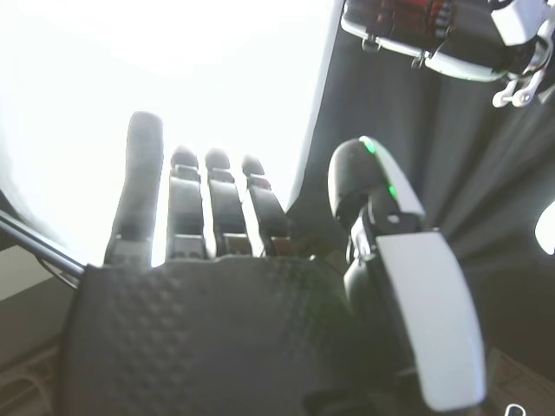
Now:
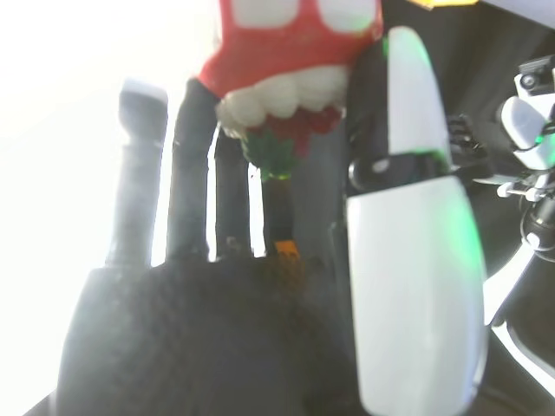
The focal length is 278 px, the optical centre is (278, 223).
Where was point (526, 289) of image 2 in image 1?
out of view
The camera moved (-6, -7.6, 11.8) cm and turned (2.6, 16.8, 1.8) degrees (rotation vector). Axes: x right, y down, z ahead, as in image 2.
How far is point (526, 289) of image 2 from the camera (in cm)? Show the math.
Same point in image 1: out of view, so can't triangulate
Depth by eye ≈ 48.8 cm
